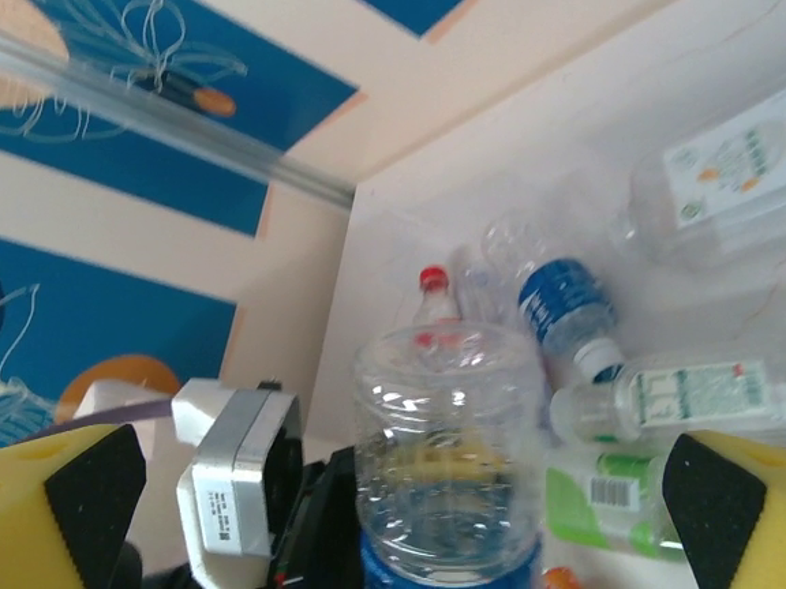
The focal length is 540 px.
If the hand sits mid-frame, which side of it, left or right, has less room to spare because of the blue-labelled bottle @ (558, 300)?

right

Ranking the objects by how close they appear to the image's bottom edge, closest first, does the blue-labelled bottle @ (558, 300) rank above the green label @ (595, 487)?

no

